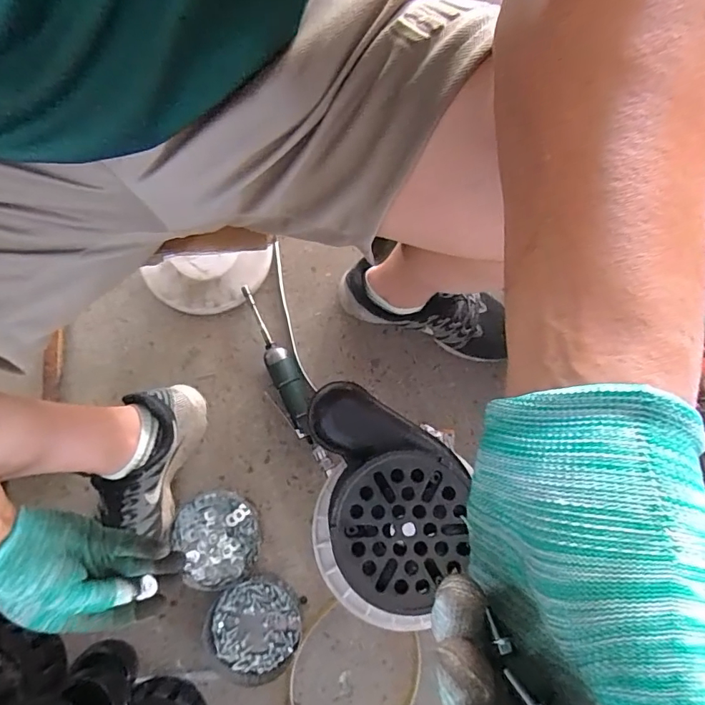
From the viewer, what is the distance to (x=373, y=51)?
1.023ft

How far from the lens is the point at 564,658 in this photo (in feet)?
0.519

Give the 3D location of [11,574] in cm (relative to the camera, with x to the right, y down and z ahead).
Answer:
(-27.0, 17.6, 36.7)

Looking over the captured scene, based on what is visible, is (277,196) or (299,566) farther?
(299,566)

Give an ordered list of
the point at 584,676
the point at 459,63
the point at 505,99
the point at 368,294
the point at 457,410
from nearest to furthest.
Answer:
the point at 584,676, the point at 505,99, the point at 459,63, the point at 368,294, the point at 457,410

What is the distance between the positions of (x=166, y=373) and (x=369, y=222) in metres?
0.485

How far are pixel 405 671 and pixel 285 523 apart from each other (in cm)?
26.5

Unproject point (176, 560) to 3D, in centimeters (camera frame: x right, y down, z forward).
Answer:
(-17.1, 20.2, 45.0)

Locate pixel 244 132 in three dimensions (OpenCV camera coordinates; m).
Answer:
(-0.079, -0.160, 0.337)

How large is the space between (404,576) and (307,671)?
38.0 cm

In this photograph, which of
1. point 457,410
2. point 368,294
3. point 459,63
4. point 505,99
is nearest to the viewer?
point 505,99

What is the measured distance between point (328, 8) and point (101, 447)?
507 mm

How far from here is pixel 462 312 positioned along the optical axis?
0.680 metres

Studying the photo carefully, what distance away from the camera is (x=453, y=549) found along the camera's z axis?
0.404 meters

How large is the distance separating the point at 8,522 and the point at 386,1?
48.9 centimetres

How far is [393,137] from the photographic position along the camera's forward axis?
321 mm

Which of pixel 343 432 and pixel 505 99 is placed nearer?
pixel 505 99

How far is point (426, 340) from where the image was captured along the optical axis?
0.742m

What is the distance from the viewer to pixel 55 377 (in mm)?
713

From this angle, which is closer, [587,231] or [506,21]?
[587,231]

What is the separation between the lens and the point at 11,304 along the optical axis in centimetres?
39.6

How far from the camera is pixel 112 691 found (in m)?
0.497

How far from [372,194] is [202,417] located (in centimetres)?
45.7
